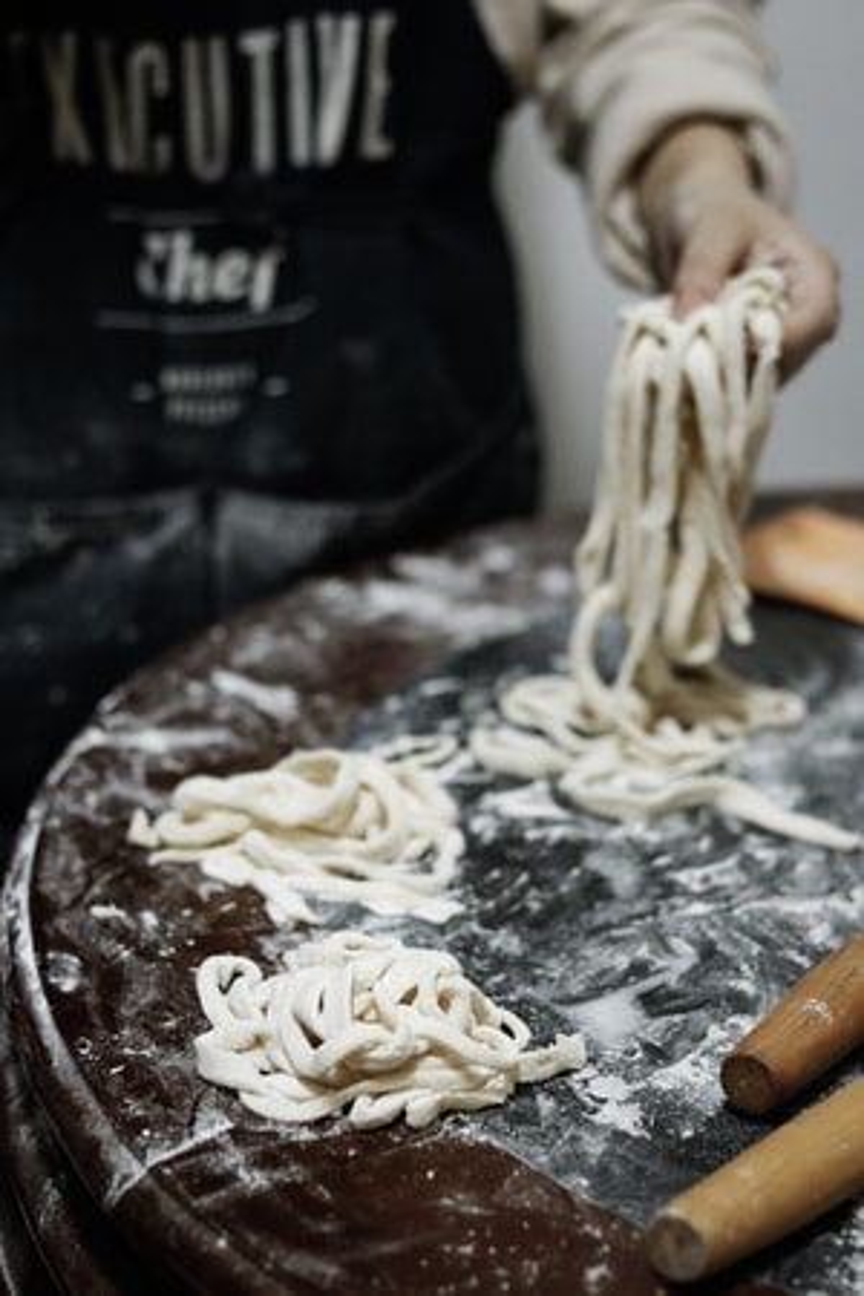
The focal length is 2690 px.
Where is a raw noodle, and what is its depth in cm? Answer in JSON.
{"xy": [364, 1035], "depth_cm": 101.2}
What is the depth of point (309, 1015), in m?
1.030
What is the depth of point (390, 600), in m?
1.427
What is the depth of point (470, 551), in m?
1.497
